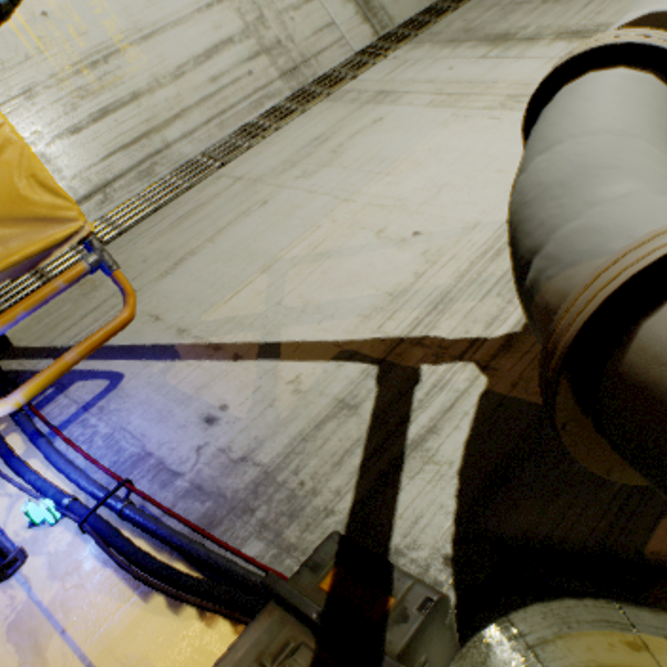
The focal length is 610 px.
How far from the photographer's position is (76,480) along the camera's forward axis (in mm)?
2809

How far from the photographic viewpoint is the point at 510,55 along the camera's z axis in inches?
251

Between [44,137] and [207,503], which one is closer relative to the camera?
[207,503]

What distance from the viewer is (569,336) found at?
1425 mm

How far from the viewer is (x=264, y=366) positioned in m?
3.39

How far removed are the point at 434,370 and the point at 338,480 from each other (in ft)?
2.65

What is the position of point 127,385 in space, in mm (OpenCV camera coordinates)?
(-1230, 312, 3447)

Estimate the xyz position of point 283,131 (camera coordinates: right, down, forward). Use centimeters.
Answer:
(-53, -195, 608)

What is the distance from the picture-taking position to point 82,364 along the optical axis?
368 cm

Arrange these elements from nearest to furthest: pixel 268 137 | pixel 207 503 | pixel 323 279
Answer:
1. pixel 207 503
2. pixel 323 279
3. pixel 268 137

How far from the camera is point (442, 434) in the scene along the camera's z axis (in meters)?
2.83

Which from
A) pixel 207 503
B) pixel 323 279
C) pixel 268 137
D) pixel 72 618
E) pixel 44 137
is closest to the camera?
pixel 72 618

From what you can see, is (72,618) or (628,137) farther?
(72,618)

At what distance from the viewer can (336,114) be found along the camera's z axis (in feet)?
20.1

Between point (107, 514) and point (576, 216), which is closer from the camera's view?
point (576, 216)

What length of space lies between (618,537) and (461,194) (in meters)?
2.95

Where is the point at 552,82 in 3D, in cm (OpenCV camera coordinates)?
(81, -96, 261)

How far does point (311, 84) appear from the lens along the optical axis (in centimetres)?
670

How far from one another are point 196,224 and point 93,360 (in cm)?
166

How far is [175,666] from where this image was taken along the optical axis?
2125 mm

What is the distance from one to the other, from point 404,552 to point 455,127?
3.95 metres

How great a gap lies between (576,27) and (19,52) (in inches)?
207

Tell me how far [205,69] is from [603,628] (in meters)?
5.85
